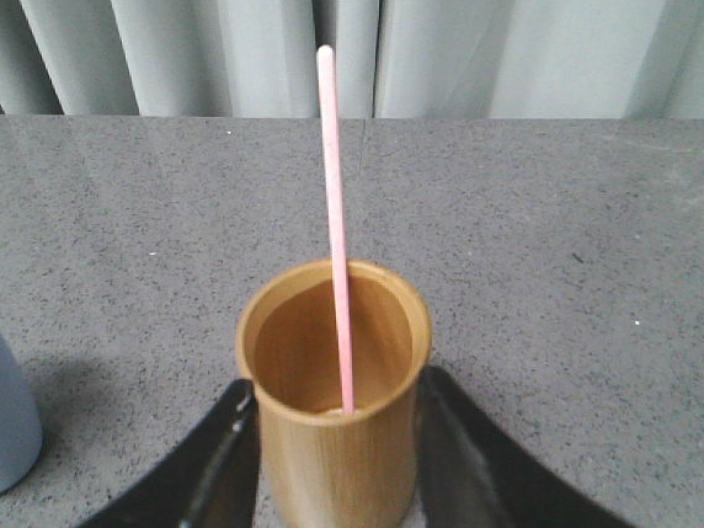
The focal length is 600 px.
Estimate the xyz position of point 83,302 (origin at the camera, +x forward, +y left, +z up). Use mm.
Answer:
(435, 195, -28)

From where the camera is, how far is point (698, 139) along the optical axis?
1.822 feet

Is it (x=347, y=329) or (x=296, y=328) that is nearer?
(x=347, y=329)

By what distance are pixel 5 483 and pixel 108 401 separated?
69mm

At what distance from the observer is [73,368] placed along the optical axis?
0.394 m

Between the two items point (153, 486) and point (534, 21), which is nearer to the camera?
point (153, 486)

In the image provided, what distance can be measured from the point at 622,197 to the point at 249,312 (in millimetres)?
369

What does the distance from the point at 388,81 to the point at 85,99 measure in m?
0.317

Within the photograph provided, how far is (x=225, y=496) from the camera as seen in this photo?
80mm

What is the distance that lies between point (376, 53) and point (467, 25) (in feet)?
0.280

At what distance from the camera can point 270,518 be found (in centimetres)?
32.5

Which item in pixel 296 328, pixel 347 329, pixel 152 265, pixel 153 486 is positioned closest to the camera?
pixel 153 486

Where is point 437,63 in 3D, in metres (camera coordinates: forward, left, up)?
(0.567, -0.080, 0.187)

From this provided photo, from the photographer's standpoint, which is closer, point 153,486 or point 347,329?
point 153,486

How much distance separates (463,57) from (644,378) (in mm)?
337

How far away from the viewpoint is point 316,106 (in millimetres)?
604

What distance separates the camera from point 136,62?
1.893ft

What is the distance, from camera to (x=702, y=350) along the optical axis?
395mm

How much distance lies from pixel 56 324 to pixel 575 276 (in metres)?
0.369

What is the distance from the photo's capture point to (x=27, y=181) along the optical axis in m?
0.538

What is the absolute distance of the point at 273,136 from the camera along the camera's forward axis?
0.580 metres

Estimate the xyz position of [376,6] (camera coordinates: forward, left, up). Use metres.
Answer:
(0.528, -0.021, 0.224)

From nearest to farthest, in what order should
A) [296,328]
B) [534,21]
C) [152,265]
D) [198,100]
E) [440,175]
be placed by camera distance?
[296,328] < [152,265] < [440,175] < [534,21] < [198,100]
